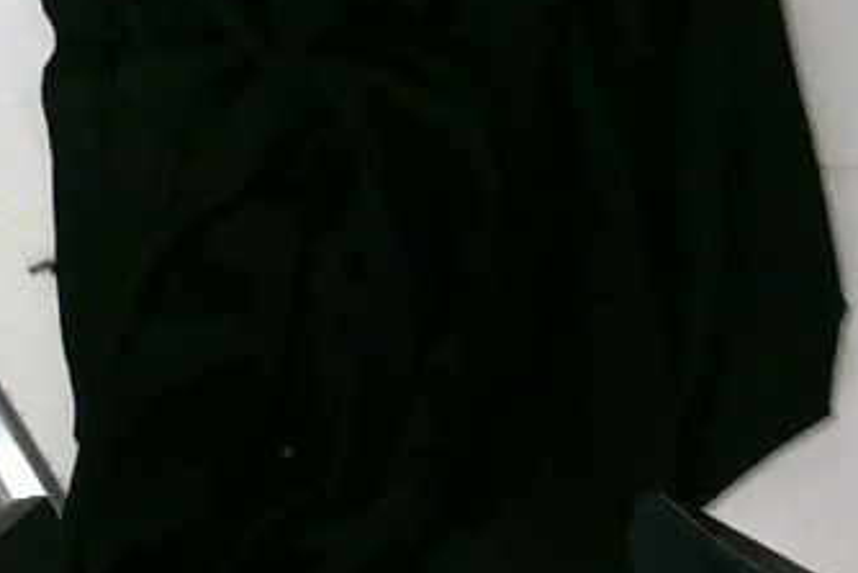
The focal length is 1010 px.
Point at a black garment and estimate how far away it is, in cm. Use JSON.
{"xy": [440, 214], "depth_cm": 21.8}
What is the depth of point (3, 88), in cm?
27.2
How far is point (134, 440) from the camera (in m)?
0.259
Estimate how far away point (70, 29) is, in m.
0.260
